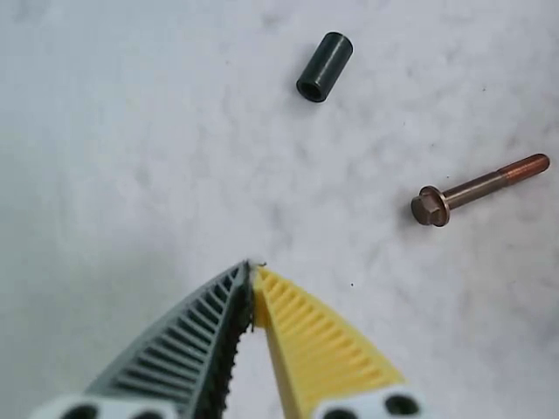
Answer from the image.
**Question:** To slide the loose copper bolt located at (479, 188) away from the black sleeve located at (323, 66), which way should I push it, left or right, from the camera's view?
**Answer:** Right

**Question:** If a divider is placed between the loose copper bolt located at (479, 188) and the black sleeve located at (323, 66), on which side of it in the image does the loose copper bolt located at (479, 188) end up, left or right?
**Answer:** Right

